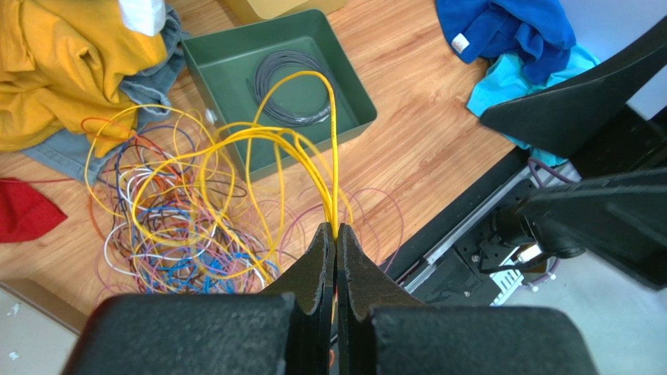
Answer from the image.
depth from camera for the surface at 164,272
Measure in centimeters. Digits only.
36.6

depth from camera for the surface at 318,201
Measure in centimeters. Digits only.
47.1

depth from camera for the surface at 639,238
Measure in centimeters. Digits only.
16.2

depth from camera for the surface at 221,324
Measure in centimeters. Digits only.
3.1

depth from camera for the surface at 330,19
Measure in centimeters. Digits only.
54.6

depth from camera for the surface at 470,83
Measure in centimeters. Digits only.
60.1

